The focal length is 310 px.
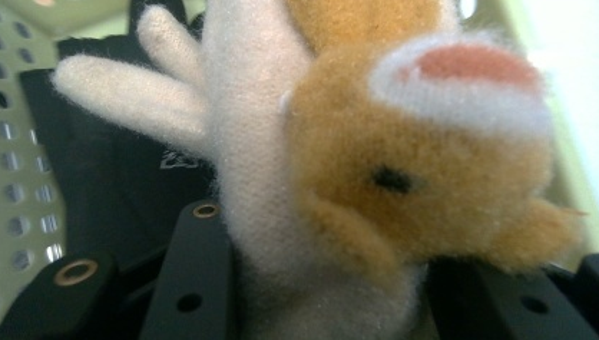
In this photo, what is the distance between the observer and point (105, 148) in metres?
0.134

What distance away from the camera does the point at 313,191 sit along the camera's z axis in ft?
0.209

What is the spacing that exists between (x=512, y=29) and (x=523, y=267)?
0.164m

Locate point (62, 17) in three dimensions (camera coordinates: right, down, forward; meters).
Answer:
(-0.135, -0.086, 0.176)

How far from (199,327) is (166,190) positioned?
96 millimetres

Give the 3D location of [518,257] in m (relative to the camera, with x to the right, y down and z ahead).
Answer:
(0.043, 0.017, 0.061)

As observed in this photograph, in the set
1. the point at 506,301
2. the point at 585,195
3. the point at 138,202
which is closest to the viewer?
the point at 506,301

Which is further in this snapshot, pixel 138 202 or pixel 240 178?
pixel 138 202

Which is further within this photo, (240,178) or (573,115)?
(573,115)

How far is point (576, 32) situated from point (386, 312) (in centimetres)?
19.9

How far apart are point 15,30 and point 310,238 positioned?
0.659ft

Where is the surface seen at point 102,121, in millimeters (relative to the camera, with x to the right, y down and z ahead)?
(-87, -22, 136)

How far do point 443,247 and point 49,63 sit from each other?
222 mm

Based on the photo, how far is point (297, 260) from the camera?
0.068 m

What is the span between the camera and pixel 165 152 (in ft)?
0.447

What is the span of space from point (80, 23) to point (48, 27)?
0.061 ft

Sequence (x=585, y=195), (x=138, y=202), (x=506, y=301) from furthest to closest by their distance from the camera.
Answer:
(x=585, y=195) > (x=138, y=202) > (x=506, y=301)

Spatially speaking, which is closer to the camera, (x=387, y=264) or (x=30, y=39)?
(x=387, y=264)

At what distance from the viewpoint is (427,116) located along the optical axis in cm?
5.4

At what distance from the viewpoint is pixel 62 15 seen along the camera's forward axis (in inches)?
6.86

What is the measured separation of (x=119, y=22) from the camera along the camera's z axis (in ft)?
0.589

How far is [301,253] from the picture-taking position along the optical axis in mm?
68

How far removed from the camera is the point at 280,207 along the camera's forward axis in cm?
6.9
